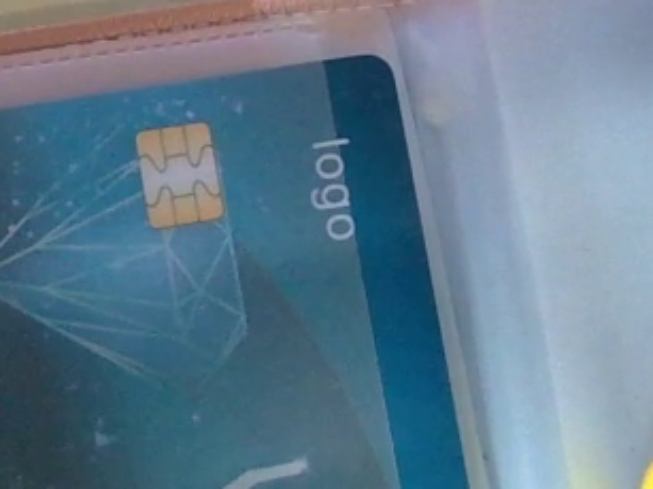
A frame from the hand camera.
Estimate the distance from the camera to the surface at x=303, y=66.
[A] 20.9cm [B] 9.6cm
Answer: B
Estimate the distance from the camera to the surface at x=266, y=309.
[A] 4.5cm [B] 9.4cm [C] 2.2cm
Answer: B
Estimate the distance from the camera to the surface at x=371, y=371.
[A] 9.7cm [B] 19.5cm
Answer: A
